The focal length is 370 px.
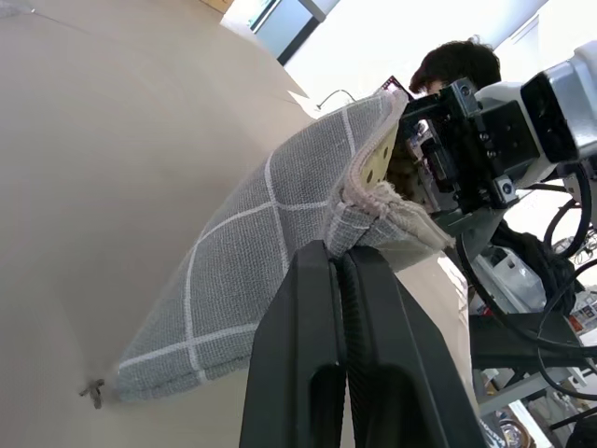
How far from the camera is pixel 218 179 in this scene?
0.242 m

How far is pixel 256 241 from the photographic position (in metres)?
0.125

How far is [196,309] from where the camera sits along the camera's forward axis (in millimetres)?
116

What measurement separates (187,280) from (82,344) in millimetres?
37

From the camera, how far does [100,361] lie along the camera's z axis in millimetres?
114

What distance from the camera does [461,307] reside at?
419 millimetres

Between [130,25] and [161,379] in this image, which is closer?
[161,379]

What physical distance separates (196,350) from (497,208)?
6.35 inches

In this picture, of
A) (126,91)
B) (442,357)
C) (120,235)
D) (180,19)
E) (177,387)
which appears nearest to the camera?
(442,357)

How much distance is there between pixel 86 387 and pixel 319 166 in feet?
0.338

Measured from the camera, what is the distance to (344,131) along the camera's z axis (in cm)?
14.1

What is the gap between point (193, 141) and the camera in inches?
9.95

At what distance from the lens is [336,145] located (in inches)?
5.47

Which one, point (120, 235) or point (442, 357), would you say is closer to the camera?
point (442, 357)

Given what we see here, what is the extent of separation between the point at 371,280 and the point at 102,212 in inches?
5.16

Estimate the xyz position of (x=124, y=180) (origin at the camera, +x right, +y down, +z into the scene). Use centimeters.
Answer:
(-8.5, -2.3, 18.0)

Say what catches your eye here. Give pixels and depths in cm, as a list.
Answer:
- soft grey plaid fabric pouch [270, 234]: 12.6 cm

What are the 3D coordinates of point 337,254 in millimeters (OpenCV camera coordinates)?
(9, 6, 85)
